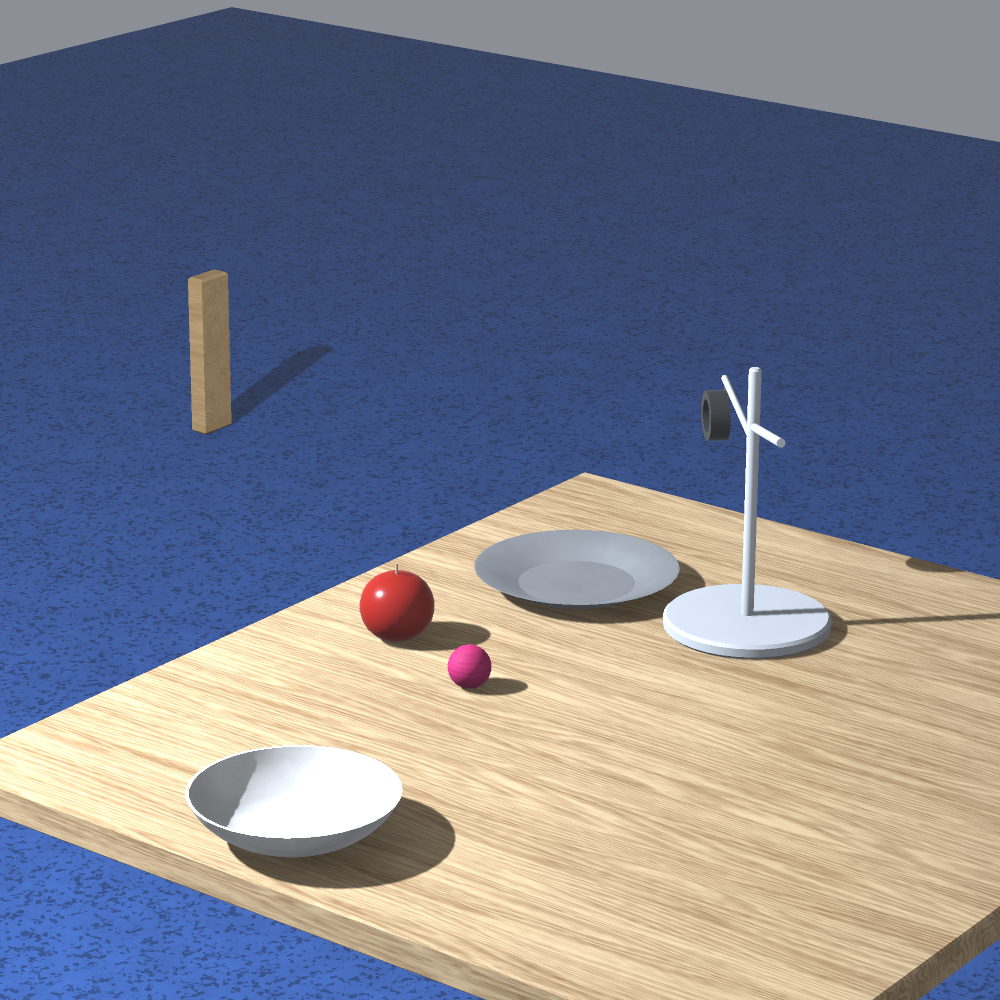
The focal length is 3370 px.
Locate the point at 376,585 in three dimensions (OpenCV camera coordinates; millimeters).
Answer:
(-114, 79, 3122)

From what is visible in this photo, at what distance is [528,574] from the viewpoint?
129.78 inches

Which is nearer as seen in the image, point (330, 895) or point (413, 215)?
point (330, 895)

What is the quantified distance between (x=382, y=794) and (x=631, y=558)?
0.61 m

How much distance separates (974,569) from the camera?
17.577ft

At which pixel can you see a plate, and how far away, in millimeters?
(576, 568), 3312 millimeters

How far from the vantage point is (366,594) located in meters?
3.13

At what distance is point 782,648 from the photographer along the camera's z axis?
3110 millimetres

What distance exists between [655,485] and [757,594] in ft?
8.18

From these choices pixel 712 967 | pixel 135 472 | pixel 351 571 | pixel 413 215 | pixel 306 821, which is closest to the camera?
pixel 712 967

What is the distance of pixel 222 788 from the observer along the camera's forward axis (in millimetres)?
2793

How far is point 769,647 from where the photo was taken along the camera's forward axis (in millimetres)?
3107

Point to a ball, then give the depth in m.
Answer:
[469,666], 3.021 m

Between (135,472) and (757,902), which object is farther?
(135,472)

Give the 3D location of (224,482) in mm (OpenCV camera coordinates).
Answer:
(-467, -30, 5718)

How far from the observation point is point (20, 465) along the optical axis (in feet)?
19.01

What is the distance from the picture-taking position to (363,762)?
110.66 inches

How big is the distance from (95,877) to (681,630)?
1.43m

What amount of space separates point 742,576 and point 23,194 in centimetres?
453.1
